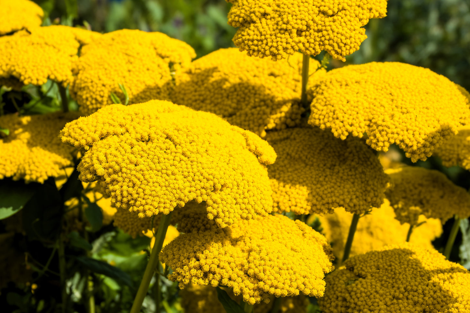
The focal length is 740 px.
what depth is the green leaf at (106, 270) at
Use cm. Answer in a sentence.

From the viewpoint of this photo, the green leaf at (106, 270) is 42 cm away.

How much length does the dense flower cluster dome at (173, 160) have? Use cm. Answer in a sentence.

The longest visible dimension of the dense flower cluster dome at (173, 160) is 10 cm.

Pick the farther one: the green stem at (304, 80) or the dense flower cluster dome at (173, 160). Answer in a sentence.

Of the green stem at (304, 80) and the dense flower cluster dome at (173, 160), the camera is farther from the green stem.

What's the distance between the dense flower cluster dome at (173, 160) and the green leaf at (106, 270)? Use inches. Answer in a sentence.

The distance of the dense flower cluster dome at (173, 160) from the green leaf at (106, 270) is about 4 in.

